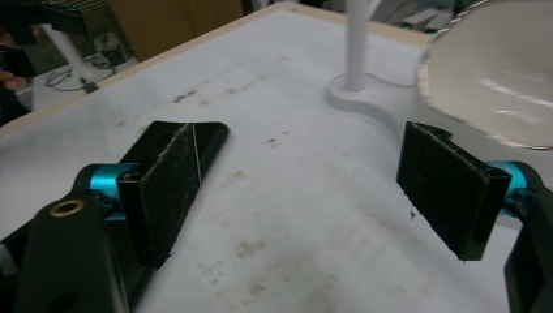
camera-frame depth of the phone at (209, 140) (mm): 277
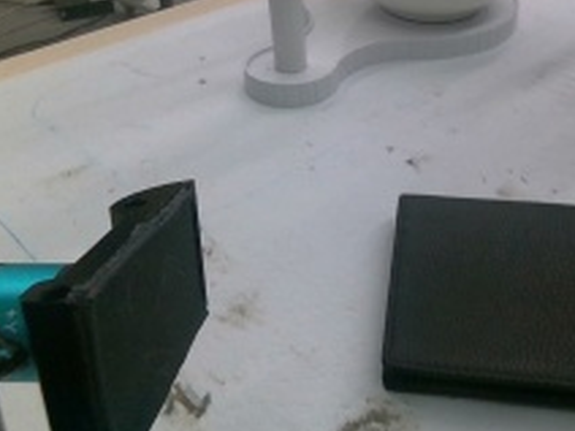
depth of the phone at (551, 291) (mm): 212
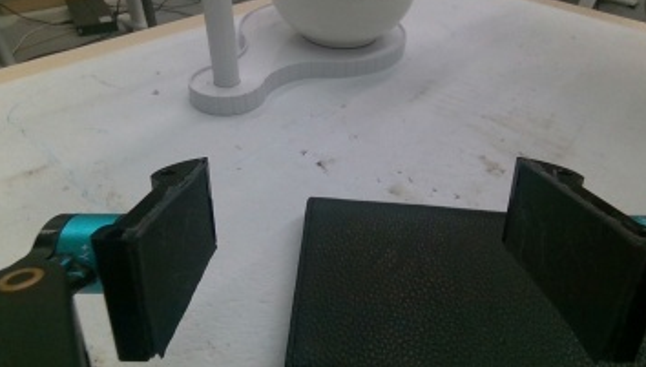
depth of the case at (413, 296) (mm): 172
